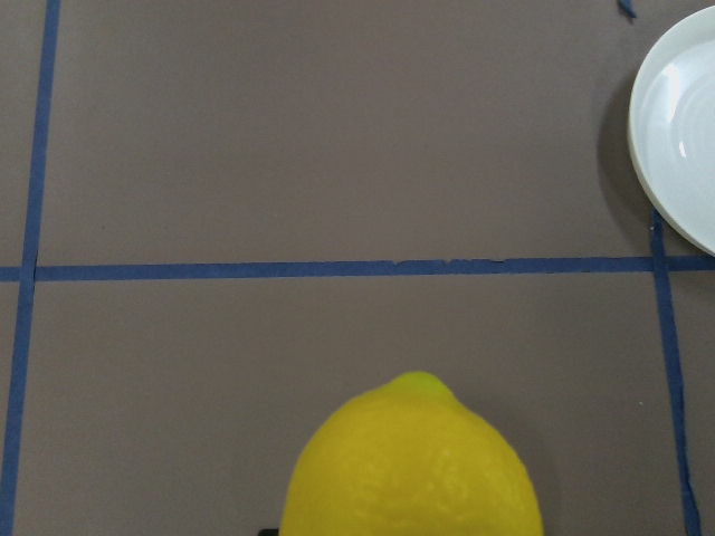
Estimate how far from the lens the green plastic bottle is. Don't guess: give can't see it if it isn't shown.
can't see it
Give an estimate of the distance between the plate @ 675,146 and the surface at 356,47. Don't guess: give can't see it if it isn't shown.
22.3 centimeters.
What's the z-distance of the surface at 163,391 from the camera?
32.6 centimeters.
